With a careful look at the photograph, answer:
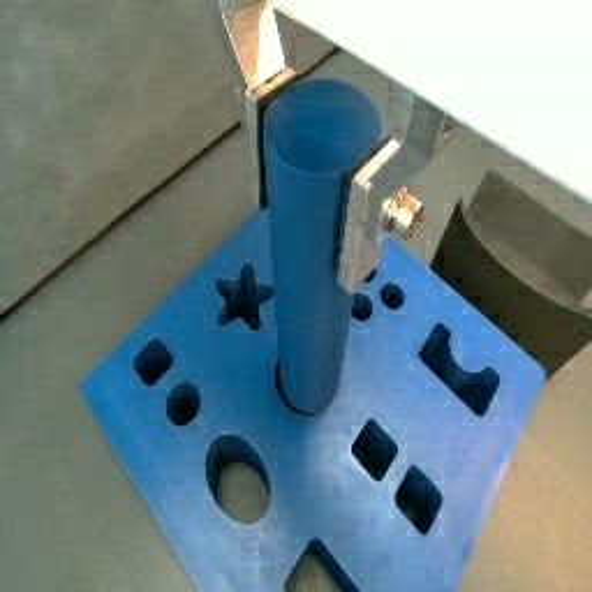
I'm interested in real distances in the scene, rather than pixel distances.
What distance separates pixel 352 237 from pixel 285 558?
149 millimetres

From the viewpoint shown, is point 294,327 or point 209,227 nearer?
point 294,327

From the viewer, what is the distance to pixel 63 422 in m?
0.280

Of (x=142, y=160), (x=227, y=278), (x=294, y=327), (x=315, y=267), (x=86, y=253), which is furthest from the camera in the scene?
(x=142, y=160)

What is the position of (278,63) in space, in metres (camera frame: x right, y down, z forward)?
(-0.004, -0.066, 0.135)

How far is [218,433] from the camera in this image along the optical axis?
22.9 cm

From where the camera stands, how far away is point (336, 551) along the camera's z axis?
0.203 meters

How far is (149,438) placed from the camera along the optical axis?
0.744 feet

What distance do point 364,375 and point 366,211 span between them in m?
0.150

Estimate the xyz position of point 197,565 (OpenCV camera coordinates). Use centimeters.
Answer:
(-5.0, 11.0, 19.8)

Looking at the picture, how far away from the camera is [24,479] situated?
0.262 meters

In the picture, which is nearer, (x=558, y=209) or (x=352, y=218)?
(x=352, y=218)

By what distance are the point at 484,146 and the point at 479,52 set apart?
43.1 cm

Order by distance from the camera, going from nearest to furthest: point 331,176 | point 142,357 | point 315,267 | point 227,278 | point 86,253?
point 331,176
point 315,267
point 142,357
point 227,278
point 86,253

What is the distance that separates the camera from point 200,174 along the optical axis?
0.400 meters

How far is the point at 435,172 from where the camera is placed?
0.412 m

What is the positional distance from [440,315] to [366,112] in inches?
7.02

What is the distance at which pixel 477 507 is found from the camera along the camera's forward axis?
0.215 metres

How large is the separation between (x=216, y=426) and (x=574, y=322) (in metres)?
0.262

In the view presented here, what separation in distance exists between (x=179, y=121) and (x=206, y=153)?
3.9 cm

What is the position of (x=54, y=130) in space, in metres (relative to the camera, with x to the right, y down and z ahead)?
(-0.214, -0.115, 0.327)

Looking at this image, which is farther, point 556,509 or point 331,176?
point 556,509

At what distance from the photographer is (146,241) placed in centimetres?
35.8
